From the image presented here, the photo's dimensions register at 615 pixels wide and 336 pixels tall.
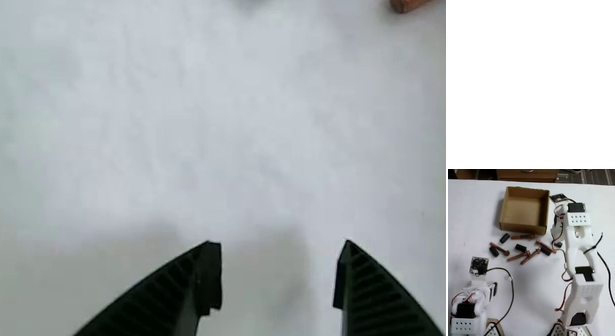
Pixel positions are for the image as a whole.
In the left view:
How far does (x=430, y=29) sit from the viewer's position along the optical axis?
0.146 metres

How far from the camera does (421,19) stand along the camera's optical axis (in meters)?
0.147

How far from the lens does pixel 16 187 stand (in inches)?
5.87

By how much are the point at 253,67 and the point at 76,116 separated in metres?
0.060

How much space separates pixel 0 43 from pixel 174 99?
0.063m

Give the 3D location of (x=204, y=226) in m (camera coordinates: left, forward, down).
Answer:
(0.006, 0.141, 0.018)

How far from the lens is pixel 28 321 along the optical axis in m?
0.141

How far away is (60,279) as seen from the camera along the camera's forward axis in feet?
0.466

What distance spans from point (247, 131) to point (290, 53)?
3.0cm

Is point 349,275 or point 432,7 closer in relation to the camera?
point 349,275

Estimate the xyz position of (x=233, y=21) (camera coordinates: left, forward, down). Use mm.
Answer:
(-4, 153, -48)

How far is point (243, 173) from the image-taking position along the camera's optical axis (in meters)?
0.143

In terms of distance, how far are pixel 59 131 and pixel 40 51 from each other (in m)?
0.029

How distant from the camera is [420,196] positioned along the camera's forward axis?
0.446 ft

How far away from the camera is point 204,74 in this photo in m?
0.150

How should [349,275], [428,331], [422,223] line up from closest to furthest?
1. [428,331]
2. [349,275]
3. [422,223]

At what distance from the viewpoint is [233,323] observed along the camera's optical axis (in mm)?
134

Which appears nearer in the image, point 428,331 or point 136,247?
point 428,331

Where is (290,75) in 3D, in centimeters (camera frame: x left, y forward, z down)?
(-2.2, 14.8, -3.0)

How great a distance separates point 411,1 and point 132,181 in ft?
0.338

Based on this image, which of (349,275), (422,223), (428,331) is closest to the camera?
(428,331)

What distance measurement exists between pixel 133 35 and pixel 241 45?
0.120 feet

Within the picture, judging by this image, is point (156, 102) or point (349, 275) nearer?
point (349, 275)
